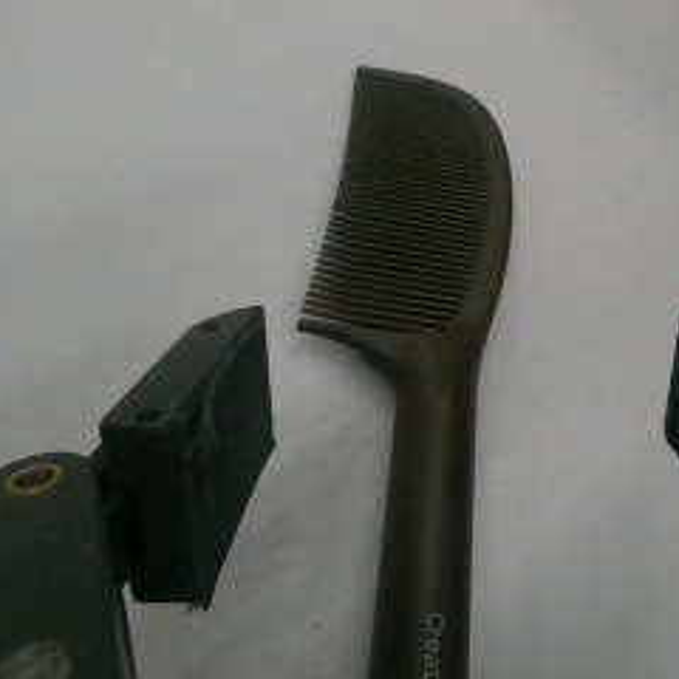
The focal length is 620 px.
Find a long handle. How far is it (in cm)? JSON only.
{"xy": [422, 609], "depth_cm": 12.0}
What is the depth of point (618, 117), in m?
0.227
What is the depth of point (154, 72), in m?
0.184
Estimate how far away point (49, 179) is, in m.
0.158
